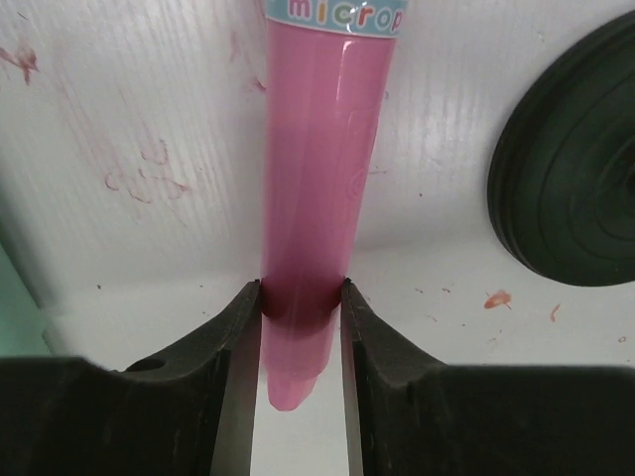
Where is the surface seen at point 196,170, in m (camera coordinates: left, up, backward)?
(0.045, 0.027, -0.143)

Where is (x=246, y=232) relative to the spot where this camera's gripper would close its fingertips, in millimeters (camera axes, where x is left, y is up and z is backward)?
(24, 23, -9)

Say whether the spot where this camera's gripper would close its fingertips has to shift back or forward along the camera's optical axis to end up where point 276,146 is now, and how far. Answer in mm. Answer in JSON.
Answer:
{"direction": "back", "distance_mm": 36}

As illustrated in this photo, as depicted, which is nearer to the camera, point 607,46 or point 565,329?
point 607,46

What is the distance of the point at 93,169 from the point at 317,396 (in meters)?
0.159

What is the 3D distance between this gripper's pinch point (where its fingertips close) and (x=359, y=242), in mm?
34

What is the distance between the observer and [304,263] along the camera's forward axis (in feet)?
0.427

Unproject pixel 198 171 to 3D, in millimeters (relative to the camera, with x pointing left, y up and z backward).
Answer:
(45, 26, -143)

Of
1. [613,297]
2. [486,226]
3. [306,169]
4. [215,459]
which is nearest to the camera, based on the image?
[215,459]

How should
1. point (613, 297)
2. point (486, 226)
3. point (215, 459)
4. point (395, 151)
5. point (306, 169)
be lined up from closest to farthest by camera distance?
point (215, 459) → point (306, 169) → point (395, 151) → point (486, 226) → point (613, 297)

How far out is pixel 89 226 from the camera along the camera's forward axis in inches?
5.96

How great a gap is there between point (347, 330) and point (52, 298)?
13.6 cm

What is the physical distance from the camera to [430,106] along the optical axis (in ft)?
0.451

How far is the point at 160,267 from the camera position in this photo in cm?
16.4

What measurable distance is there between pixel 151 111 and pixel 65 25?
3.2 centimetres

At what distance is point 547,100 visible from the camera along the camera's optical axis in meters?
0.130

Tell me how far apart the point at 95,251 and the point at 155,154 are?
0.052 metres

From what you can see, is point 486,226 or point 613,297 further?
point 613,297

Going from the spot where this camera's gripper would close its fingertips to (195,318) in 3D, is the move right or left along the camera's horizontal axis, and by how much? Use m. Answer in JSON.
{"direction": "left", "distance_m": 0.051}

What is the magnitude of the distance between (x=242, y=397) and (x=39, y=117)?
11.4 centimetres

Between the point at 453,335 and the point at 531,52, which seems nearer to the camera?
the point at 531,52

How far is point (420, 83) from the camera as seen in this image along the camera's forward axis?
13.3cm

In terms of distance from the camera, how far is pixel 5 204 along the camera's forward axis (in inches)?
5.66

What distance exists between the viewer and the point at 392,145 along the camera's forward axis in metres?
0.144

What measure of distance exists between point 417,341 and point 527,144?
11.0cm

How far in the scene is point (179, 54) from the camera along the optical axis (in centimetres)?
12.2

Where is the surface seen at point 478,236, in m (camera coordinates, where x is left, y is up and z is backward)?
(-0.069, 0.003, -0.169)
